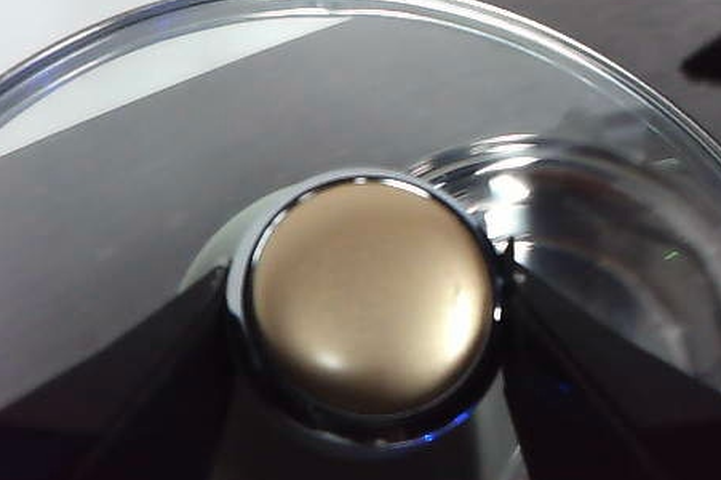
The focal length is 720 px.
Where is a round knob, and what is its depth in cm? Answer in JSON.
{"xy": [371, 276], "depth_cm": 10.9}
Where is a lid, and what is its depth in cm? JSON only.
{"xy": [51, 213], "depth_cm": 62.0}
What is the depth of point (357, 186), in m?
0.12
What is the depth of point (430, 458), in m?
0.11
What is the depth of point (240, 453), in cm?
11.7
